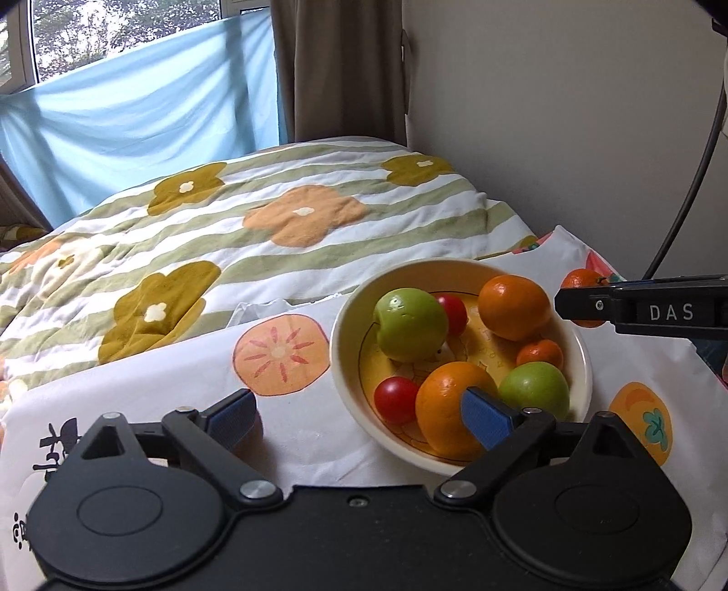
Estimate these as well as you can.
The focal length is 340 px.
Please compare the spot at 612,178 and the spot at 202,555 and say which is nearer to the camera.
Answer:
the spot at 202,555
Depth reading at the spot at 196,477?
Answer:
2.4in
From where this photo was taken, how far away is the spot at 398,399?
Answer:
8.4in
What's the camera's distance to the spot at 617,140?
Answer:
21.2in
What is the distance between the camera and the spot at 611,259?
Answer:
27.0in
